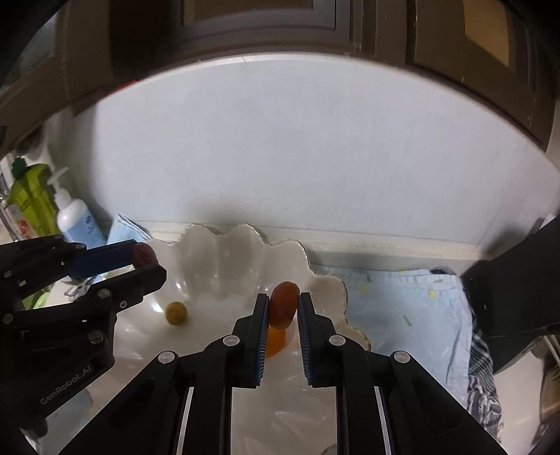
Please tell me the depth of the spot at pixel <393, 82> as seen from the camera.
Approx. 4.9 inches
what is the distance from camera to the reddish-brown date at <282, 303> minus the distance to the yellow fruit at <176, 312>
Approx. -3.7 inches
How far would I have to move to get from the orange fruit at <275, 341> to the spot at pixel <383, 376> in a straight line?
Approx. 5.3 inches
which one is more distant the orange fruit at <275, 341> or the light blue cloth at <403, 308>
The light blue cloth
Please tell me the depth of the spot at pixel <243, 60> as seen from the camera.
Approx. 5.0 inches
